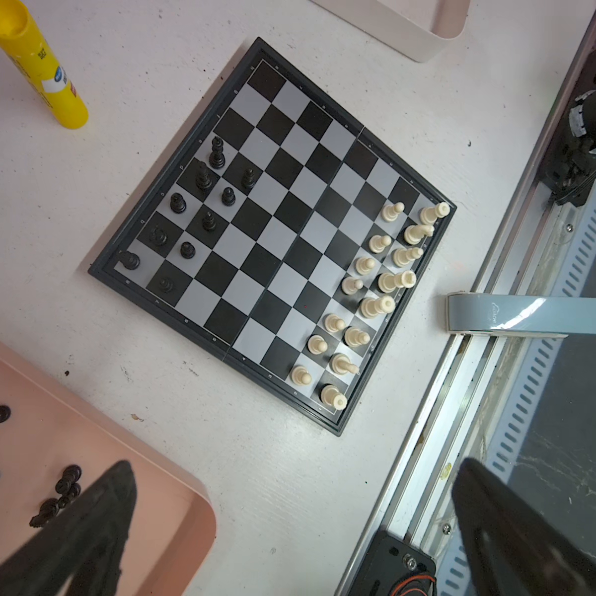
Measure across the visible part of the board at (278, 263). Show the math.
Real span ≈ 24.6 cm
Edges: (213, 354), (372, 134)
Apparent span = √((372 − 213)² + (354 − 134)²) = 271 px
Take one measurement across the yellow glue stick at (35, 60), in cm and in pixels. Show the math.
Real span ≈ 2.4 cm
Edges: (21, 72), (50, 49)
Apparent span = √((50 − 21)² + (72 − 49)²) = 37 px
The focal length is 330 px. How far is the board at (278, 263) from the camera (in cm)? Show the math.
Distance = focal length × real span / apparent span = 330 × 24.6 / 271 = 30.0 cm
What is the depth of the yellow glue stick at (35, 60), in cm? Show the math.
Distance = focal length × real span / apparent span = 330 × 2.4 / 37 = 21.4 cm
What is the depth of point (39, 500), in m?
0.26
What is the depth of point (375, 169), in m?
0.33
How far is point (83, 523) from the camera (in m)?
0.08
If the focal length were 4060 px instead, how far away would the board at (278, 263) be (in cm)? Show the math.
Distance = focal length × real span / apparent span = 4060 × 24.6 / 271 = 368.5 cm
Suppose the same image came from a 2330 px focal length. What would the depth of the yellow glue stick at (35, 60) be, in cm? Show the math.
Distance = focal length × real span / apparent span = 2330 × 2.4 / 37 = 151.1 cm
